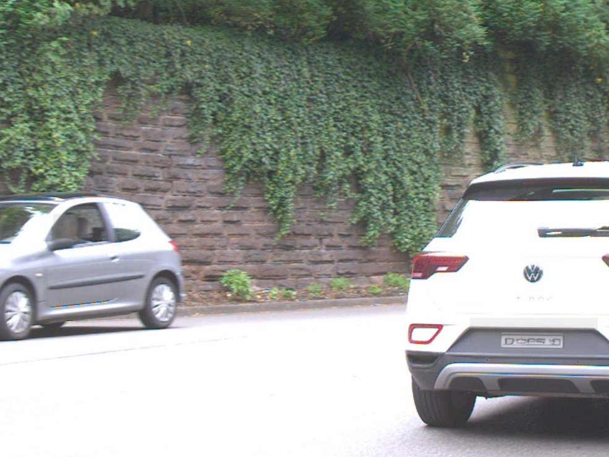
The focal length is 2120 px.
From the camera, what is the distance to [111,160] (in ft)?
89.4

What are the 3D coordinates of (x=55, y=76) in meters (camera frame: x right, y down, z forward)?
(-3.09, -1.87, 26.21)

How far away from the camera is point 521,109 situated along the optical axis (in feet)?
111

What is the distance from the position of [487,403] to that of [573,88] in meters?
24.1

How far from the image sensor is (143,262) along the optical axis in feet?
70.9

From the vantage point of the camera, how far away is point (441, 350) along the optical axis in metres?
11.3

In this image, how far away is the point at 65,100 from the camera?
1034 inches

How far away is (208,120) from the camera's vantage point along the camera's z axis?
28.6 metres

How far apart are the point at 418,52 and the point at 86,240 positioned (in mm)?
12133

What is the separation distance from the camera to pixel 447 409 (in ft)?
39.7

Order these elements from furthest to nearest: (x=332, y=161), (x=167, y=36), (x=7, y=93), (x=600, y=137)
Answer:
1. (x=600, y=137)
2. (x=332, y=161)
3. (x=167, y=36)
4. (x=7, y=93)

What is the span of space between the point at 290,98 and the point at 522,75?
5.90m

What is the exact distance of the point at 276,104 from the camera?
29.3 metres

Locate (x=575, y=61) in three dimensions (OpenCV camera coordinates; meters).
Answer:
(4.50, -2.75, 35.30)

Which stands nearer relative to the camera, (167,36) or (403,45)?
(167,36)

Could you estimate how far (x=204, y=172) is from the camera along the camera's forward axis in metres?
28.5

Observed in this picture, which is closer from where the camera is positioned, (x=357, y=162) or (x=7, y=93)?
(x=7, y=93)

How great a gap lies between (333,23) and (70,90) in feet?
16.7

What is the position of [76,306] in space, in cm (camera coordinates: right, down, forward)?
(-224, 76, 2072)

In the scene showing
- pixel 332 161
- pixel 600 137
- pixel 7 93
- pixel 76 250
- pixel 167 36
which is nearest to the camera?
pixel 76 250

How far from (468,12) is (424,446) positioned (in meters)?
20.0

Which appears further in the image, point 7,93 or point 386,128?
point 386,128

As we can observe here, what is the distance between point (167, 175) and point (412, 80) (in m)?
5.35
